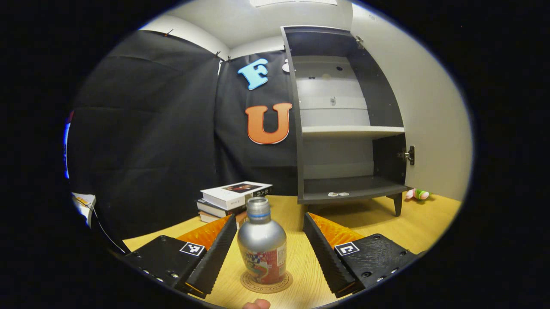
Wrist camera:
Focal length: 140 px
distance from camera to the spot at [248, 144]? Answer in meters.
0.825 meters
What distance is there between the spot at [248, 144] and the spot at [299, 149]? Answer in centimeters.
54.4 centimeters
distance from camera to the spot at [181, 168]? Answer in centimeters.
65.6 centimeters
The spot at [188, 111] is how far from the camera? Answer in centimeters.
68.7 centimeters
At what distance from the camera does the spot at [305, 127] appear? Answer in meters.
0.325 meters
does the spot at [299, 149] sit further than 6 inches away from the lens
yep
